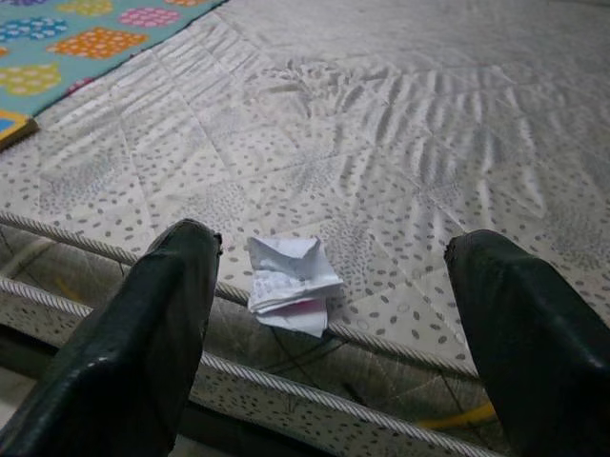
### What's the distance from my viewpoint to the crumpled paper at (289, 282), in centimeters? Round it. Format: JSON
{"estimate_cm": 32}

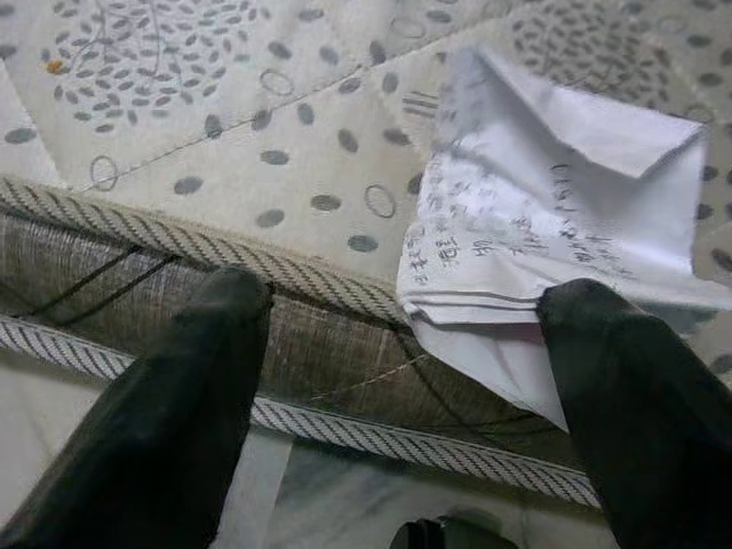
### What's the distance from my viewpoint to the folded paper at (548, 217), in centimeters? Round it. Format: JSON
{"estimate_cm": 13}

